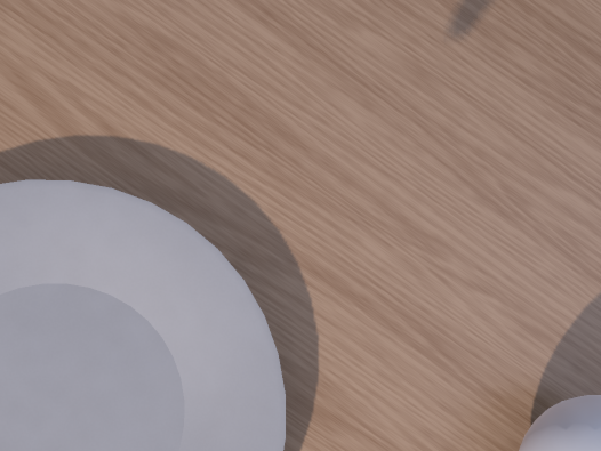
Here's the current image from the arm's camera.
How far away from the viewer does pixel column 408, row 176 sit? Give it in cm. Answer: around 28.8 cm
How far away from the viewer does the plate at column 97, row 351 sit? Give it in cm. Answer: around 25.9 cm
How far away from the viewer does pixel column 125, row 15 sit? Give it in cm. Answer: around 28.1 cm
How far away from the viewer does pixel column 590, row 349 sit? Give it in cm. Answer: around 28.9 cm
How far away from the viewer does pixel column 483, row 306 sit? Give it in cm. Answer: around 28.5 cm
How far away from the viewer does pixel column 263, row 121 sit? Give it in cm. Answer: around 28.3 cm
